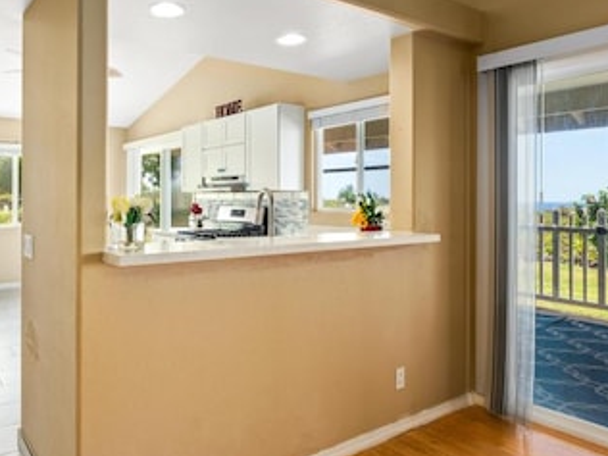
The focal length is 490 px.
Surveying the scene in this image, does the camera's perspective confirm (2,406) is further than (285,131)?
No

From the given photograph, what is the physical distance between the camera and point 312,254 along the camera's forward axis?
256 centimetres

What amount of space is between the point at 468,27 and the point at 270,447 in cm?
270

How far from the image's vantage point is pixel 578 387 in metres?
3.81

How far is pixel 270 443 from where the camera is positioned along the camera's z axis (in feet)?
8.07

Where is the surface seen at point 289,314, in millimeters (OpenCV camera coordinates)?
(-99, 410, 2479)

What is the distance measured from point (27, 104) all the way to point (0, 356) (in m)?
2.55

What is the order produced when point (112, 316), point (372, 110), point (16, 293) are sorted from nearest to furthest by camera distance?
point (112, 316) < point (372, 110) < point (16, 293)

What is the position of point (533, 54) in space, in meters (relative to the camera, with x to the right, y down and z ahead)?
(1.25, -1.00, 3.09)

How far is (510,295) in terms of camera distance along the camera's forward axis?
3.32 m

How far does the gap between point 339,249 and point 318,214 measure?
2146 millimetres

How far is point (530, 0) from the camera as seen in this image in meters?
3.20

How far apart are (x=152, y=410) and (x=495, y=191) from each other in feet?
7.83

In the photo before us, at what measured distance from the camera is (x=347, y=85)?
442cm

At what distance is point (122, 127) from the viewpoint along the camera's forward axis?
7.56 metres

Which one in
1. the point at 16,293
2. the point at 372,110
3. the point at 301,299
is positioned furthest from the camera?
the point at 16,293

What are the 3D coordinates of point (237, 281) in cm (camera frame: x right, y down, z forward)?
(-32, 24, 224)

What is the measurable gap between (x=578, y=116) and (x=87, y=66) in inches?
125

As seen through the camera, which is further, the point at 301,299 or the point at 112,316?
the point at 301,299

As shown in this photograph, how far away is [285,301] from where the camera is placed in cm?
245

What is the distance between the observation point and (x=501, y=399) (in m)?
3.39

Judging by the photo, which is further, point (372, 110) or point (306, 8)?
point (372, 110)

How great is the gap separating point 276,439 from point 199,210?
2090 millimetres
